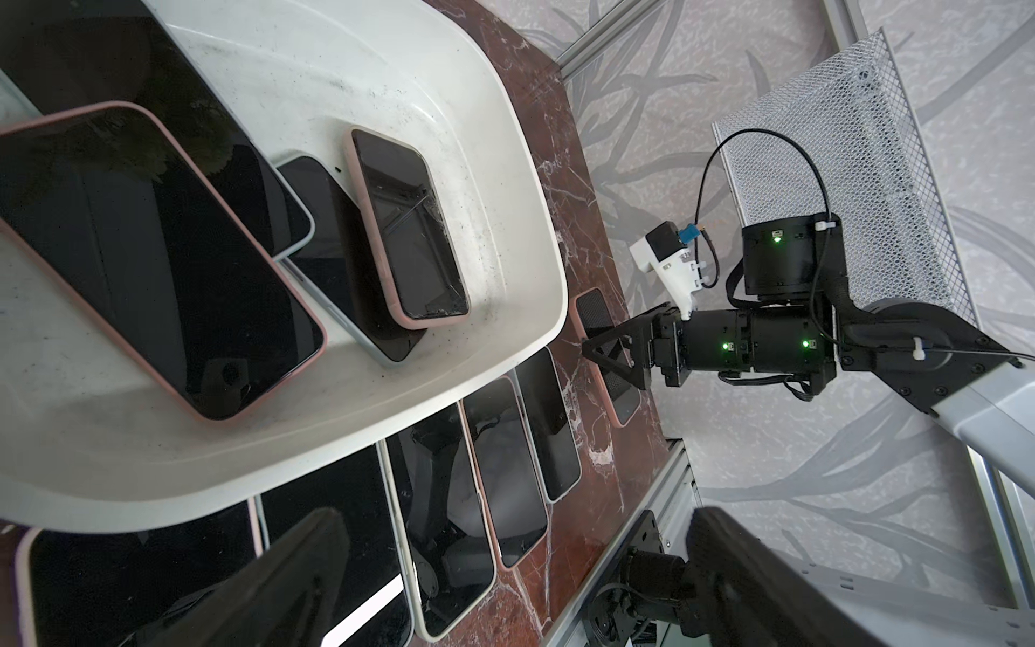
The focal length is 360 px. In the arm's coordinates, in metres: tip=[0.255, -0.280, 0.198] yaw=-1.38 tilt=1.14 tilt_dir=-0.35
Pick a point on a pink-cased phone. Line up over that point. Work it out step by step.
Pink-cased phone: at (116, 104)
Spot straight below the gripper: (282, 512)
Offset right in the picture ≈ -0.121 m
Offset up in the picture ≈ 0.171 m
Picture right, in the arm's axes = (cos(yaw), sin(yaw)) = (cos(-1.38), sin(-1.38)) = (0.190, -0.982)
Picture up, in the arm's axes = (-sin(yaw), cos(yaw)) = (0.982, 0.190)
Move = offset right * picture right + offset up * picture up = -0.121 * (0.190, -0.982) + 0.171 * (0.982, 0.190) = (0.145, 0.151) m
Target = tip + move = (0.255, -0.280) + (0.145, 0.151) = (0.400, -0.129) m
Distance to move = sqrt(0.145^2 + 0.151^2) = 0.209 m
Already lined up (within 0.02 m)? 0.209 >= 0.02, so no
